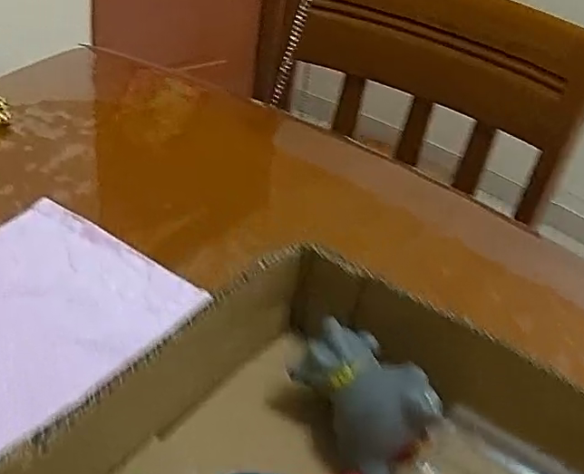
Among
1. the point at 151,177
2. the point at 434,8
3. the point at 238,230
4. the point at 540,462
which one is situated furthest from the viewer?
the point at 434,8

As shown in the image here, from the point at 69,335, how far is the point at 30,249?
93mm

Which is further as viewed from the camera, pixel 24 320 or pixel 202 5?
pixel 202 5

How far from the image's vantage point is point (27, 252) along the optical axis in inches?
17.44

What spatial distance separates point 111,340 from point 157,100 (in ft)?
1.10

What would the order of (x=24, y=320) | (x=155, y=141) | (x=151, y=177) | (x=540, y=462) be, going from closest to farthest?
(x=540, y=462), (x=24, y=320), (x=151, y=177), (x=155, y=141)

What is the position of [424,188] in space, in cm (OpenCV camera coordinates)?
(11.4, -4.5, 58.1)

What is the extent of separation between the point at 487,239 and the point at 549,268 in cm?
5.5

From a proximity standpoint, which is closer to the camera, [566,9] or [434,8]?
[434,8]

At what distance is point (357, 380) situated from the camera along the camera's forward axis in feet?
1.03

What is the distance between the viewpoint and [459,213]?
55.7cm

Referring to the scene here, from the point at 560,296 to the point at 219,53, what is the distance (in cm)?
188.4

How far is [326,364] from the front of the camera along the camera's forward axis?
0.32m

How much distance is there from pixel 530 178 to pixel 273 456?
0.56 m

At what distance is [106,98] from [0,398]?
0.39 meters

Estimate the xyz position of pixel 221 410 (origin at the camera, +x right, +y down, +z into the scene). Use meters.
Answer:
(-0.036, 0.088, 0.336)

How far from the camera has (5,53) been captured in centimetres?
140.2

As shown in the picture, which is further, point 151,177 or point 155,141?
point 155,141

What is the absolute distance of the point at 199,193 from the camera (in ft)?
1.72

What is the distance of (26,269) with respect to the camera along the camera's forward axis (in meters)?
0.43

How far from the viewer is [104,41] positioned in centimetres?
172.8

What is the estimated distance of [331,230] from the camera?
0.51 meters

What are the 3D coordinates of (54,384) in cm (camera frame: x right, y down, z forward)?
(-13.2, 7.9, 35.3)
